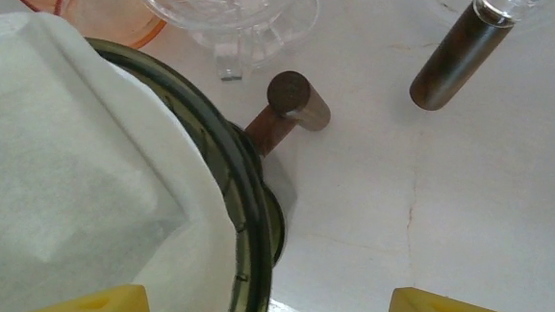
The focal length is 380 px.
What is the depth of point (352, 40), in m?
0.247
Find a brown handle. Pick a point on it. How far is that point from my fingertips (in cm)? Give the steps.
Where the fingertips would meet: at (269, 305), depth ≈ 9.4 cm
Brown handle: at (296, 103), depth ≈ 16.0 cm
Ahead = object depth - fingertip depth = 16.0 - 9.4 = 6.6 cm
Right of the fingertips ≈ 1.3 cm
Down from the fingertips ≈ -6.2 cm
Distance = sqrt(ahead^2 + right^2 + down^2) = sqrt(6.6^2 + 1.3^2 + (-6.2)^2) = 9.1 cm
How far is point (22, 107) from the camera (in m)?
0.098
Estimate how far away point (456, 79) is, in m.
0.183
